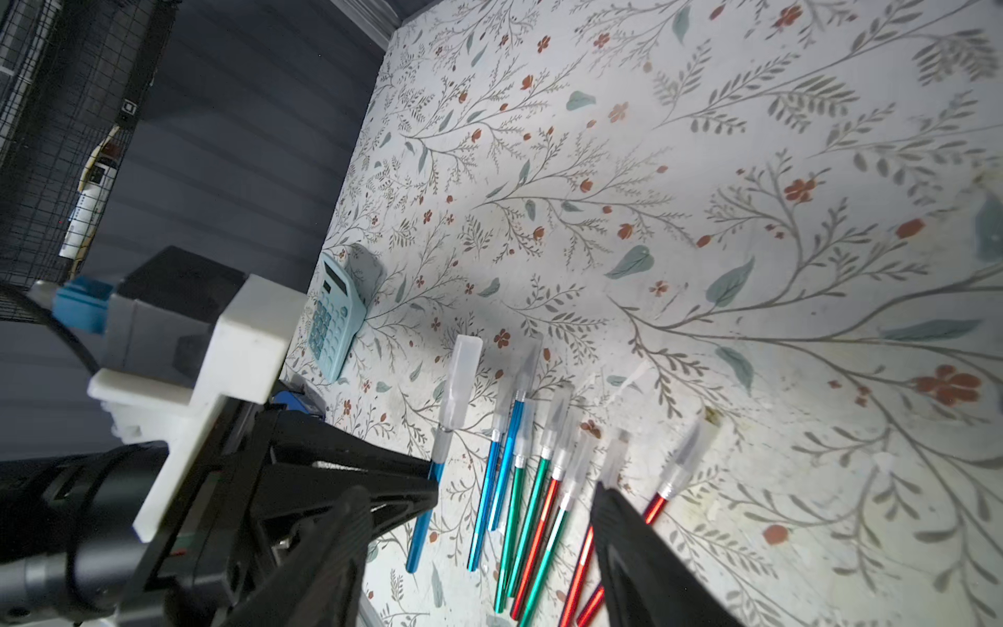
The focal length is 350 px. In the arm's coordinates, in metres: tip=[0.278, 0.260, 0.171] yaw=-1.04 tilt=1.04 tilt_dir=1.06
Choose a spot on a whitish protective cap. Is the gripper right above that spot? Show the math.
Whitish protective cap: pixel (618, 447)
Where the gripper would land: (657, 482)
Error right in the picture ≈ -0.023 m
Error up in the picture ≈ 0.018 m
Picture right, in the arm's axes = (cos(yaw), sin(yaw)) = (cos(-1.04), sin(-1.04)) = (0.506, -0.862)
Picture up, in the arm's axes = (-sin(yaw), cos(yaw)) = (0.862, 0.506)
Move = error right × picture right + error up × picture up = -0.023 × (0.506, -0.862) + 0.018 × (0.862, 0.506) = (0.004, 0.029) m
New position = tip + move = (0.278, 0.260) + (0.004, 0.029) = (0.282, 0.289) m
Distance to move = √(0.004² + 0.029²) = 0.029 m
Lined up (within 0.02 m)? 0.029 ≥ 0.02, so no
